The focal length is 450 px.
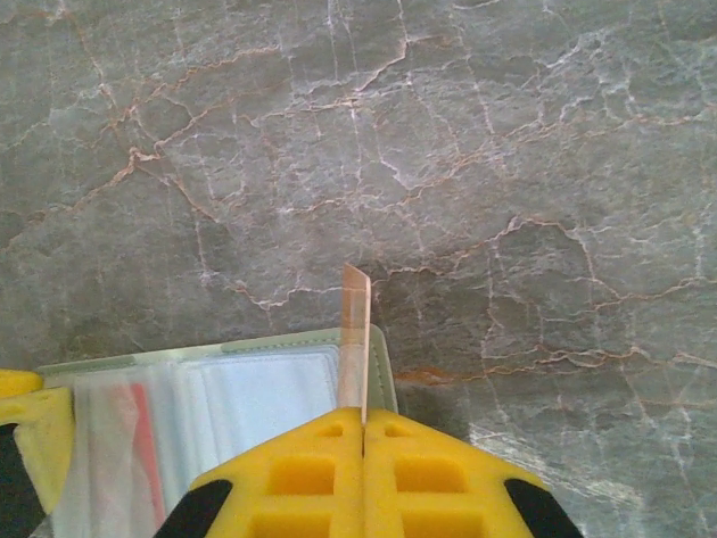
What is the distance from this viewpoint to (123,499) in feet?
0.580

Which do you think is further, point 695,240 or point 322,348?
point 322,348

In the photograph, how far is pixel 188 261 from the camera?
0.160m

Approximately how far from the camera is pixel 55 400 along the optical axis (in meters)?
0.160

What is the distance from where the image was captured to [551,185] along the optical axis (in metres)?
0.115

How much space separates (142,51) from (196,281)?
85 mm

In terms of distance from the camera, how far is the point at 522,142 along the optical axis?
0.383ft

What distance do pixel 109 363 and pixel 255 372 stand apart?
0.069 meters

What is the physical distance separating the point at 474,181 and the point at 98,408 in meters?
0.167

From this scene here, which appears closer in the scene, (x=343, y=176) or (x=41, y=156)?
(x=343, y=176)

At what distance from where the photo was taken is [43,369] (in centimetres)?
19.3

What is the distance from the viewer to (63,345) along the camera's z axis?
0.187 metres

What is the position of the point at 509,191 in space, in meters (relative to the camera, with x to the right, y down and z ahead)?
(0.041, -0.021, 0.119)

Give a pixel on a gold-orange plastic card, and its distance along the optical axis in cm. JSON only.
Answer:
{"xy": [355, 324], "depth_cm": 13.3}

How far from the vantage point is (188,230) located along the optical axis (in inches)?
6.23

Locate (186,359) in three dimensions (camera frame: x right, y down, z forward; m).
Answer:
(-0.063, 0.033, 0.163)

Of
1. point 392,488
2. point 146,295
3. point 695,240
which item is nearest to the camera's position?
point 392,488

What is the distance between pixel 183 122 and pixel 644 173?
0.469ft
